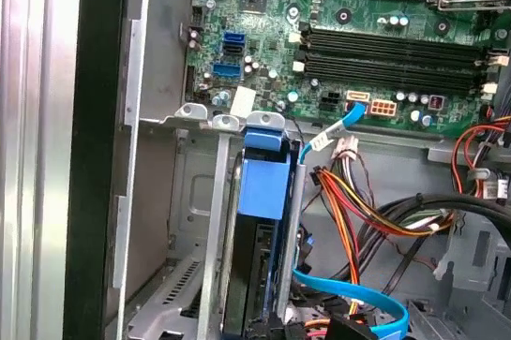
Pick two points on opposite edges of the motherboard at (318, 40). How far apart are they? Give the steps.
Actual size: about 24.0 cm
Endpoints: (188, 29), (507, 58)
Size in the image = sqrt((507 - 188)^2 + (58 - 29)^2) = 320 px
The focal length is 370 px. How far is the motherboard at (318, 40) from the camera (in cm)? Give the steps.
Depth = focal length * actual size / size in the image = 370 * 24.0 / 320 = 27.8 cm
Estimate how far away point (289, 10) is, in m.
0.292
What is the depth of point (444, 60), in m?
0.282
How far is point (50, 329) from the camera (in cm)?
37.4
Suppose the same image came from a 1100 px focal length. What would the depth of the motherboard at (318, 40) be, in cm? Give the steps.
Depth = focal length * actual size / size in the image = 1100 * 24.0 / 320 = 82.5 cm
